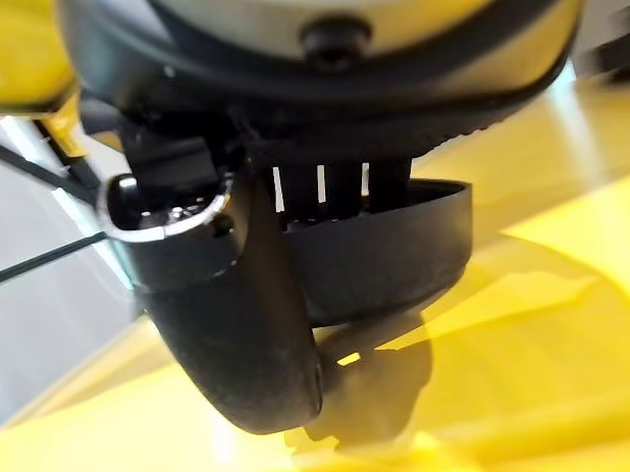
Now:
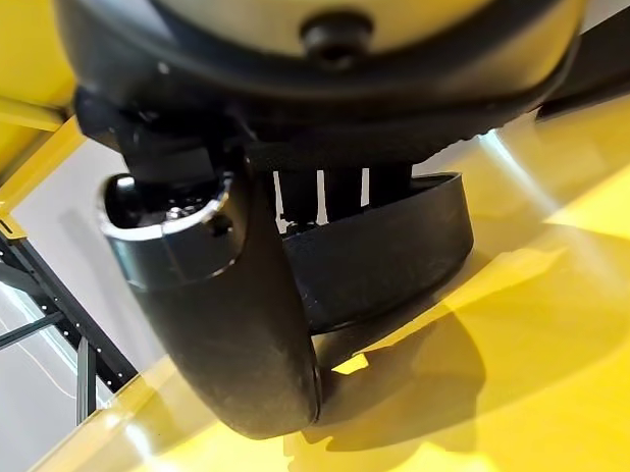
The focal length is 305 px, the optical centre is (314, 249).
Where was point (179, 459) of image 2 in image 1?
hidden
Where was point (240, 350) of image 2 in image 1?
on the gripper
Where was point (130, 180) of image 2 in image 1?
on the gripper
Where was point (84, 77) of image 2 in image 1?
on the gripper
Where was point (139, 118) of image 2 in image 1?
on the gripper
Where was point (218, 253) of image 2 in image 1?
on the gripper
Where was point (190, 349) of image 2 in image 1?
on the gripper
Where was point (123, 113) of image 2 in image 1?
on the gripper
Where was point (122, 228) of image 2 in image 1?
on the gripper
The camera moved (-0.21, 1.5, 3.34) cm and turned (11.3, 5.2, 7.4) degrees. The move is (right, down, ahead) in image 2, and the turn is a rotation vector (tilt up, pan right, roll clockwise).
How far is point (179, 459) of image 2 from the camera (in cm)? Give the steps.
In image 1: hidden, so can't triangulate
Estimated depth: about 12.9 cm
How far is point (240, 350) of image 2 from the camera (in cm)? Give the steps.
In image 1: it moves with the camera, so can't triangulate
Estimated depth: about 6.6 cm
